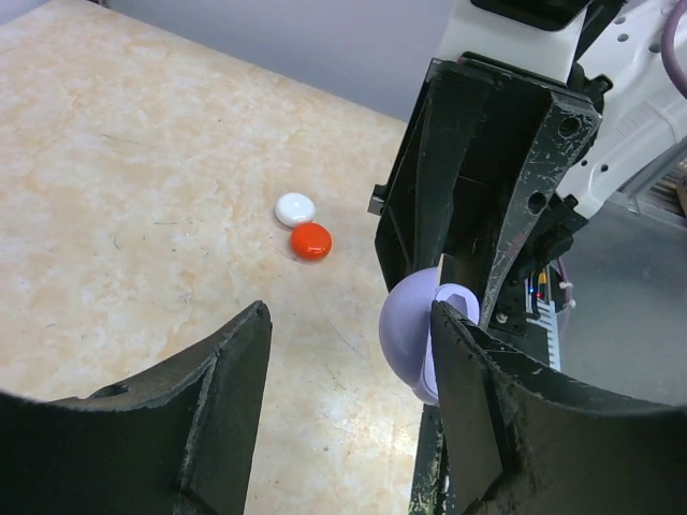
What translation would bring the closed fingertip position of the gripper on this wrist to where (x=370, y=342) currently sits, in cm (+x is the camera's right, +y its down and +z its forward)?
(2.3, 7.2, 30.5)

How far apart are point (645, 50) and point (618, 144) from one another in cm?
12.5

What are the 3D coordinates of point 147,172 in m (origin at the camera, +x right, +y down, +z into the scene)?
(-0.247, -0.106, 0.512)

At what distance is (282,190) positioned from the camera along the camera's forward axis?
0.55 m

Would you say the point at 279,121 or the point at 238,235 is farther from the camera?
the point at 279,121

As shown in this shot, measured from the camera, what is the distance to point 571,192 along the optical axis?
423mm

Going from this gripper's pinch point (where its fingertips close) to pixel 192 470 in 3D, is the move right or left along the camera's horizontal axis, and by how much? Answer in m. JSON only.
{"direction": "left", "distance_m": 0.030}

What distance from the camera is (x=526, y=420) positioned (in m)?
0.07

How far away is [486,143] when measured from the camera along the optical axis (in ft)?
0.62

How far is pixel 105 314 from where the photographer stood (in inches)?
15.64

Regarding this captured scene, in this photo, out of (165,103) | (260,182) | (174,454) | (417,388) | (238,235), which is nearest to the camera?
(174,454)

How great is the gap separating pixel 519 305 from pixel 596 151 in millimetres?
204

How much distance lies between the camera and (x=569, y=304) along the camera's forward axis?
0.56m

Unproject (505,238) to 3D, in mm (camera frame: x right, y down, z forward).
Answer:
(66, -8, 178)

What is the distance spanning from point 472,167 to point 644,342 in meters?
0.51

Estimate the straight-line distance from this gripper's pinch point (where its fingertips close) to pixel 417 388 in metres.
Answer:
0.04

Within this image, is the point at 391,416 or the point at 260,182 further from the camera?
the point at 260,182

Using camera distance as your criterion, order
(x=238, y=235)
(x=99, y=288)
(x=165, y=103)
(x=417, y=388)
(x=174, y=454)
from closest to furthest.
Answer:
(x=174, y=454)
(x=417, y=388)
(x=99, y=288)
(x=238, y=235)
(x=165, y=103)

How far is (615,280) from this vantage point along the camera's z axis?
0.61 metres

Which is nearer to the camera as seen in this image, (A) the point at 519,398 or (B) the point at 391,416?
(A) the point at 519,398

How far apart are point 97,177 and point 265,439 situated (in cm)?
35.8

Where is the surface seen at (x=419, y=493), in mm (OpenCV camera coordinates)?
(64, 214, 379)

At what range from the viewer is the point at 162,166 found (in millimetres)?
523

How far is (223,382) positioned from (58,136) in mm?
557

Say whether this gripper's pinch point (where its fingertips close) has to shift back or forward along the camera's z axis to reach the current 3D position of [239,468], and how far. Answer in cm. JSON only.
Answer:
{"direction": "back", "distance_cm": 4.2}

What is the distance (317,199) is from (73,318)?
306 mm

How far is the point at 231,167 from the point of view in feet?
1.81
